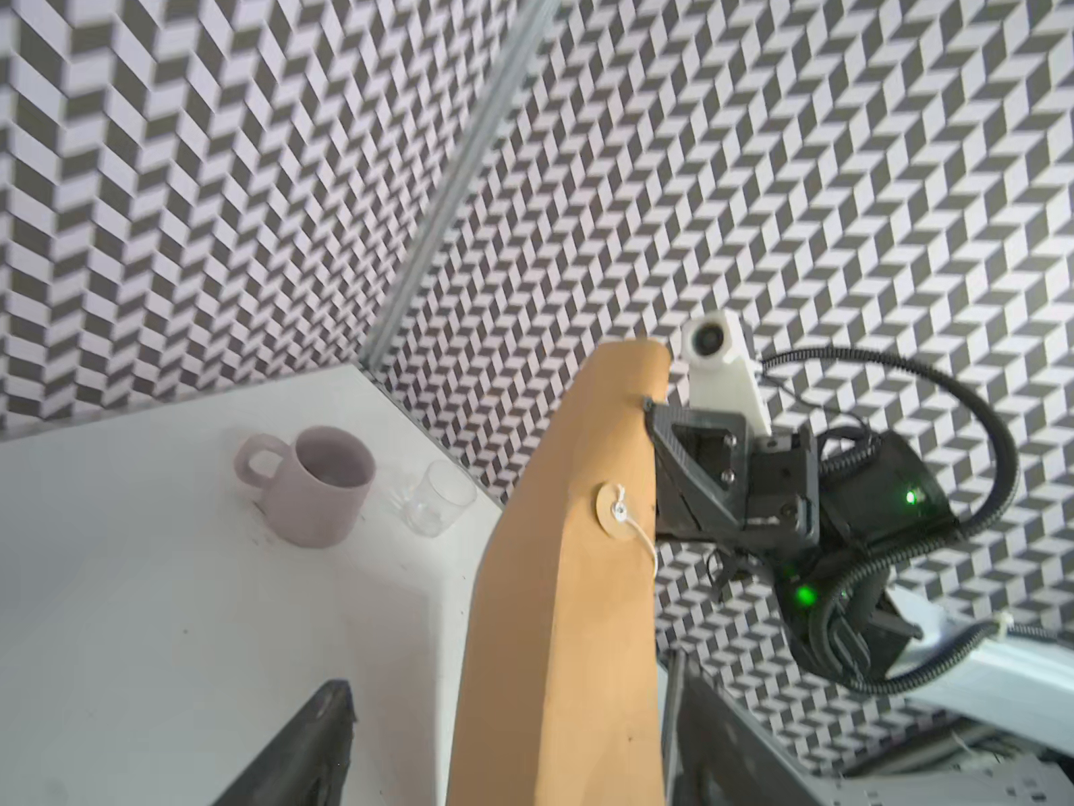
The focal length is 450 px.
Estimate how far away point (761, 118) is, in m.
0.53
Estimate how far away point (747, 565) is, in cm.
29.3
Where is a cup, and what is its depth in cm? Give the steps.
Pixel: (315, 490)
Edge pixels: (237, 453), (362, 505)
Size in the image = √((362 - 237)² + (505 - 453)²) = 135 px
Real size ≈ 14.2 cm
Depth = focal length · real size / size in the image = 450 · 14.2 / 135 = 47.3 cm
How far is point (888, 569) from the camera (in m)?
0.27
